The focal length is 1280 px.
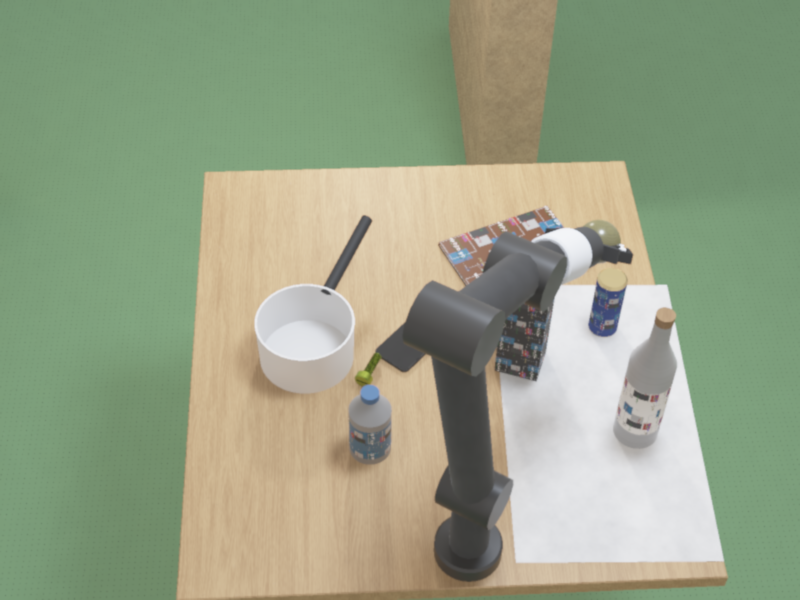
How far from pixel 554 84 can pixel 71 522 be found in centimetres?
205.2

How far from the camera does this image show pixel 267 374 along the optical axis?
87.22 inches

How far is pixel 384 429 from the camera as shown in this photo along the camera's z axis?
2050 millimetres

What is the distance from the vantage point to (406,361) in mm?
2243

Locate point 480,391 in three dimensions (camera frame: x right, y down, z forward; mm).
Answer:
(97, 110, 1545)

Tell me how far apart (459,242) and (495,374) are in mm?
312

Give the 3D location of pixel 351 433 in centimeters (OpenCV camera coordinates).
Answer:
(-7.9, 21.6, 207.2)

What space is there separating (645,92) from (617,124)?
0.19 meters

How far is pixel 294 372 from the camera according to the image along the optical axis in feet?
7.08

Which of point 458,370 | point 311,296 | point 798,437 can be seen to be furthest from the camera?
point 798,437

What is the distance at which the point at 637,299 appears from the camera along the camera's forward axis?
2.36m

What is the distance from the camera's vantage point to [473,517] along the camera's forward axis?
1841 millimetres

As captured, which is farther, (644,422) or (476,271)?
(476,271)

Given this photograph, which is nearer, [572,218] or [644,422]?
[644,422]

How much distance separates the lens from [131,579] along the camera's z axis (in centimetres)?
290.1

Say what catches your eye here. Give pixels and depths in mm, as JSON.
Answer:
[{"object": "bolt", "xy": [368, 371], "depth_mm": 2210}]

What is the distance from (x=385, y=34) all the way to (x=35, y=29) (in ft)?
3.79

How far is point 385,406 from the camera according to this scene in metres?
2.04
